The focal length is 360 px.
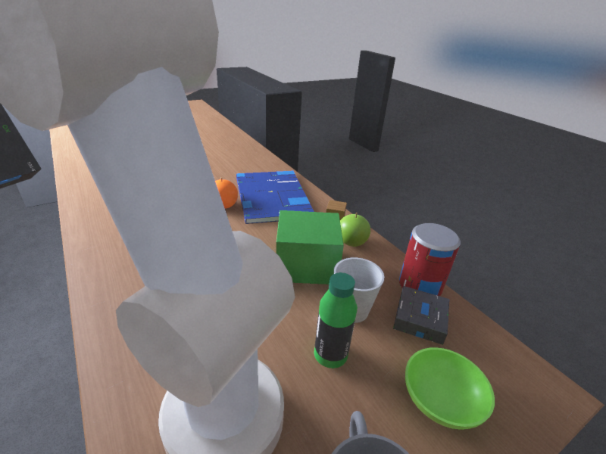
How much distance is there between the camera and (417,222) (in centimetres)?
223.3

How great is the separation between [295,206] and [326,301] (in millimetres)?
399

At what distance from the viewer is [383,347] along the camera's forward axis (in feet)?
1.67

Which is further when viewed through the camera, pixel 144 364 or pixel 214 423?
pixel 214 423

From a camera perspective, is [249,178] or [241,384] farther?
[249,178]

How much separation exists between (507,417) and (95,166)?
511mm

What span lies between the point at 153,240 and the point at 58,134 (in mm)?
1129

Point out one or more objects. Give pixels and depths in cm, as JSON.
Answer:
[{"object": "can", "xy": [429, 258], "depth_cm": 54.5}, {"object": "bowl", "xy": [449, 388], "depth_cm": 45.8}, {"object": "bottle", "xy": [335, 321], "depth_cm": 42.8}, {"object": "box", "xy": [423, 315], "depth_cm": 53.3}]

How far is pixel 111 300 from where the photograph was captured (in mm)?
554

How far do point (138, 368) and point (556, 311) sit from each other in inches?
72.18

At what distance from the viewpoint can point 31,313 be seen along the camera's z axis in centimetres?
146.4

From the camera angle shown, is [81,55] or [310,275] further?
[310,275]

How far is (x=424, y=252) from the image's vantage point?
1.790 feet

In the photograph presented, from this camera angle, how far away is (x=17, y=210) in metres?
2.08

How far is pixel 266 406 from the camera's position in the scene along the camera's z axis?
0.39 meters

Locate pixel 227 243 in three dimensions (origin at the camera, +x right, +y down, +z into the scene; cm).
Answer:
(-5.8, 1.3, 27.5)

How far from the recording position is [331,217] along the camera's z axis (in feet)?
2.08

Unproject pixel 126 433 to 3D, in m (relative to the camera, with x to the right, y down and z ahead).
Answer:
(-0.195, 0.228, 0.394)
